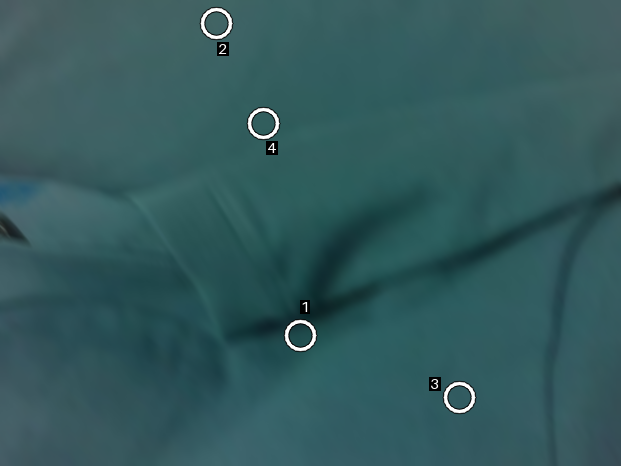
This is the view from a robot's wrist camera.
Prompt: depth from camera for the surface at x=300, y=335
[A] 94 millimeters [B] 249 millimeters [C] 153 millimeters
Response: B

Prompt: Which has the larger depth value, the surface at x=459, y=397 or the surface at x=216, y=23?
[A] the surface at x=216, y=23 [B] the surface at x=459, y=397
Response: A

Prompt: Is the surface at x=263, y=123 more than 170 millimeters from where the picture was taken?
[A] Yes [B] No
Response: A

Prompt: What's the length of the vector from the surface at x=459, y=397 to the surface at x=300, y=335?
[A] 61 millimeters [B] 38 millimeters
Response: A

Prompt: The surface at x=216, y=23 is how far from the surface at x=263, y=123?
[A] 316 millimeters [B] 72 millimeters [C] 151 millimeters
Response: B

